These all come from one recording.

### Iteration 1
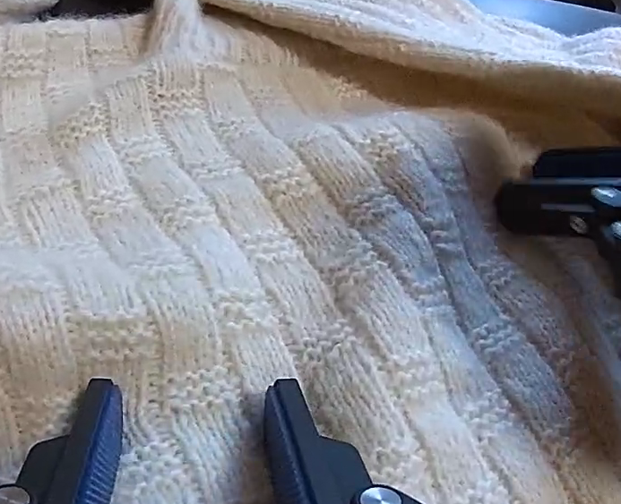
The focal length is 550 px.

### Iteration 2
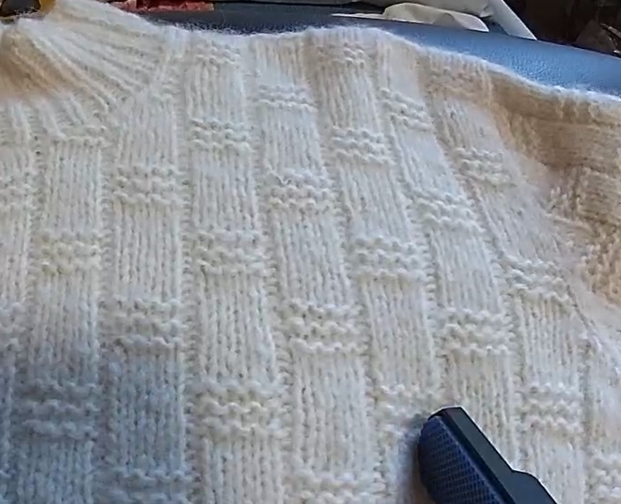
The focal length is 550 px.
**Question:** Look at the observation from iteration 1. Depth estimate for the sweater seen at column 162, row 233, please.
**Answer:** ~15.0 cm

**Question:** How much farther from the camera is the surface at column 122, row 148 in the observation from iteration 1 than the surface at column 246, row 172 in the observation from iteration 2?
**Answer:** 2.7 cm

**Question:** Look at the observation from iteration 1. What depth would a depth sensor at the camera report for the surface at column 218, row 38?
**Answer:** ~22.6 cm

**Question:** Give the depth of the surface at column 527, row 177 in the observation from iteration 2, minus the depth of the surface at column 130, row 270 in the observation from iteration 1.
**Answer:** 3.0 cm

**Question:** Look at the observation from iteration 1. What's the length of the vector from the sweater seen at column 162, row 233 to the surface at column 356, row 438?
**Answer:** ~7.6 cm

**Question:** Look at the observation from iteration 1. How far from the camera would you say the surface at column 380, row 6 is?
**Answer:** ~25.5 cm

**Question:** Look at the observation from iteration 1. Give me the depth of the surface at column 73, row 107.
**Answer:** ~18.2 cm

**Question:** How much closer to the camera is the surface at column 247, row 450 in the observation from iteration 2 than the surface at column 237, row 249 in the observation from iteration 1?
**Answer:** 4.7 cm

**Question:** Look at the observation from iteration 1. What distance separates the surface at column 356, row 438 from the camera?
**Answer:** ~12.2 cm

